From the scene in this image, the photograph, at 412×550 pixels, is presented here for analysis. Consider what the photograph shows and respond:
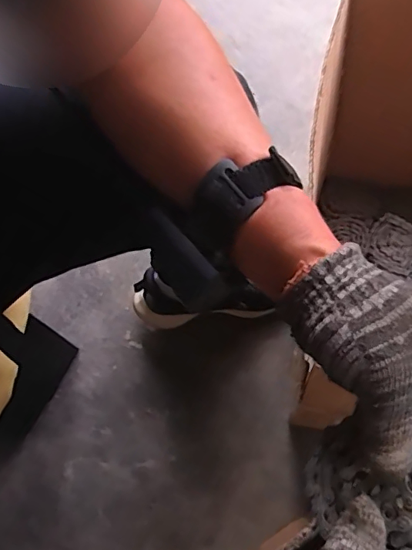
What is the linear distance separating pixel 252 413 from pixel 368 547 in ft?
1.812

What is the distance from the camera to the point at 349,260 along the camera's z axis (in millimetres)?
262

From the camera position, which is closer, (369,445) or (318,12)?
(369,445)

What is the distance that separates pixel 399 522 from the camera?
231mm

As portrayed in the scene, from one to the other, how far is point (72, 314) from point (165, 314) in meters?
0.186

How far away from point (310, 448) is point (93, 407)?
14.07 inches

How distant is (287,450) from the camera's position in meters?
0.721

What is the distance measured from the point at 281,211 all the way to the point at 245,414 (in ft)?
1.817

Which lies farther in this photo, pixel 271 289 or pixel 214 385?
pixel 214 385

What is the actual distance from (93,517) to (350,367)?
2.080 ft

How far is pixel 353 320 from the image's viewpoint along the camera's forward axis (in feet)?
0.796

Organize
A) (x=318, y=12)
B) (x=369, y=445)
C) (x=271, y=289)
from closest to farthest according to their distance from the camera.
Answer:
(x=369, y=445), (x=271, y=289), (x=318, y=12)

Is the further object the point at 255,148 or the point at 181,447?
the point at 181,447

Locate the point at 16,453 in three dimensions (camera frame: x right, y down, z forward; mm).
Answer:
(-296, 285, 776)

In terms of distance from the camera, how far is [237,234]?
293 mm

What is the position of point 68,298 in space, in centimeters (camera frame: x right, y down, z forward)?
(-23.4, 4.6, 87.6)

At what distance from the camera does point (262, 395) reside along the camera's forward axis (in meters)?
0.779

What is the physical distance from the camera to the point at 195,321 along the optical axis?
0.854m

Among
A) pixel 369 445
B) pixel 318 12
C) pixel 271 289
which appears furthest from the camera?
pixel 318 12

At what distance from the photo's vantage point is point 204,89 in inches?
11.96

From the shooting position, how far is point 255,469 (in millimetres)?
721

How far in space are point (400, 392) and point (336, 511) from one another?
0.084m

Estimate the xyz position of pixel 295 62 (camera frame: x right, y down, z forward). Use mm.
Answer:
(193, -440, 1066)
